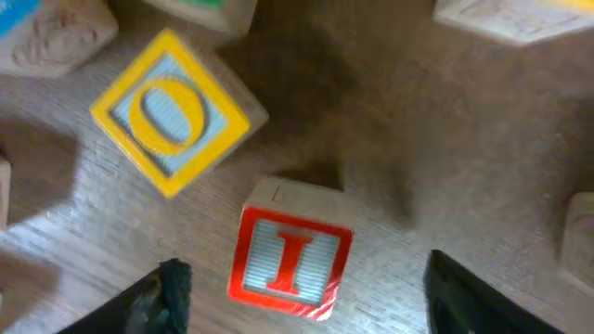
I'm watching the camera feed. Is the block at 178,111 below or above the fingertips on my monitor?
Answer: above
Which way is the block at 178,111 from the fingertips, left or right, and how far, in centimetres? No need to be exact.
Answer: 3 centimetres left
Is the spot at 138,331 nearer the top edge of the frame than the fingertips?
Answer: no
